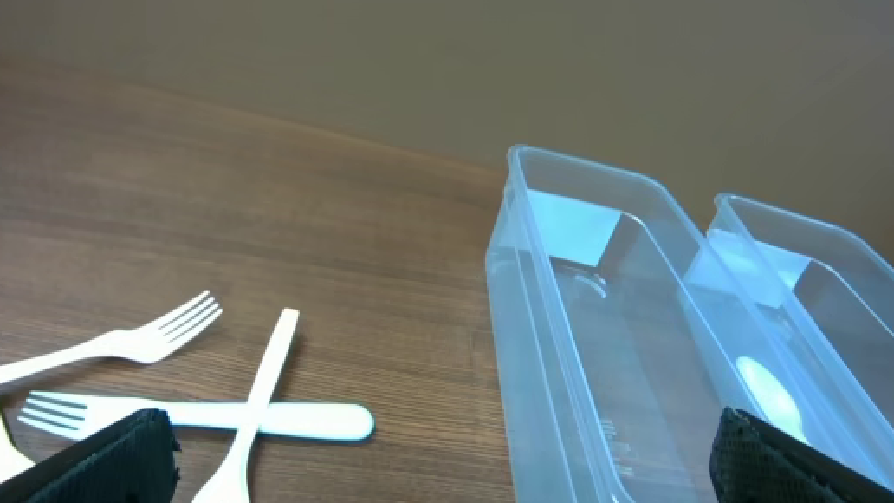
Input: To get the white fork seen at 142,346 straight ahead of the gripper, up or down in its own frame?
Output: down
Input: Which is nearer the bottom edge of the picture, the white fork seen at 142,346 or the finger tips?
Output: the finger tips
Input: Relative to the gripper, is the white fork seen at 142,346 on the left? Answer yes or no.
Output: yes
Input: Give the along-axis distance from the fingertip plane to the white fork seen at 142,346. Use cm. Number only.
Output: 17.2
